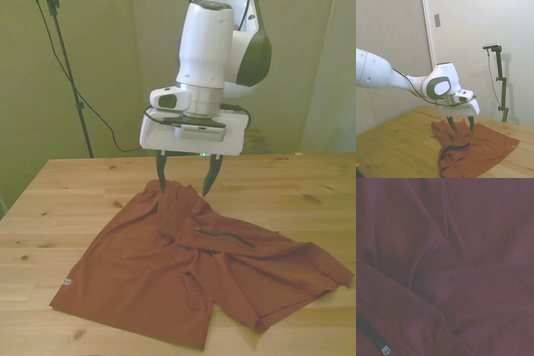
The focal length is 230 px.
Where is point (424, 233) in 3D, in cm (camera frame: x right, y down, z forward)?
(-2.3, -3.8, 25.8)

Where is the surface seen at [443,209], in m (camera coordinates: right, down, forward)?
(-0.002, -0.067, 0.267)

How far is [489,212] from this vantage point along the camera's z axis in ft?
0.912

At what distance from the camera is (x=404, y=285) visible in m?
0.247

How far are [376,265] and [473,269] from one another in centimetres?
10.8

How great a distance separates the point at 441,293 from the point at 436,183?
0.129 meters

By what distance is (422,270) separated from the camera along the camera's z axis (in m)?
0.254

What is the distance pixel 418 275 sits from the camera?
0.253m

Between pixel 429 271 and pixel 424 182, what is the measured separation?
0.346ft

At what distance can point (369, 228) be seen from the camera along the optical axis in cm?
24.6

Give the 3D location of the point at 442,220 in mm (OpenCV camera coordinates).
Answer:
(-3, -53, 266)

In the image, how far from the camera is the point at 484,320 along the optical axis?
256 millimetres

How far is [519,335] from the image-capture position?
259mm

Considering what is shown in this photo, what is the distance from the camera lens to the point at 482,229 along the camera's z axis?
0.274 m

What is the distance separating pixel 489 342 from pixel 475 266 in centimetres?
8.5

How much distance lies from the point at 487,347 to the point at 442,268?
9.9 cm

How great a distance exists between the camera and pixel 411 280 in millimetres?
249

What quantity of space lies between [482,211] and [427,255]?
86 mm
